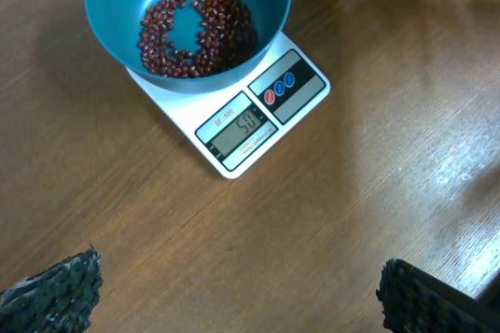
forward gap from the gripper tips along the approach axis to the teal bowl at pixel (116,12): 0.237 m
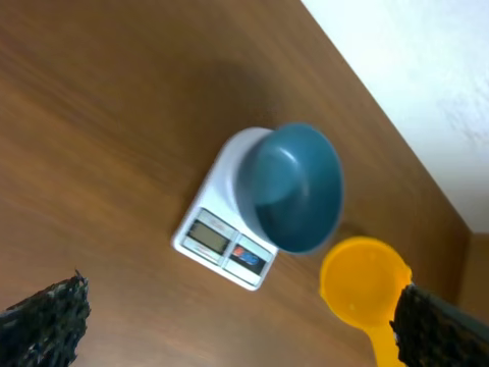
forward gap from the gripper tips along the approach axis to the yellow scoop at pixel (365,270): 0.131 m
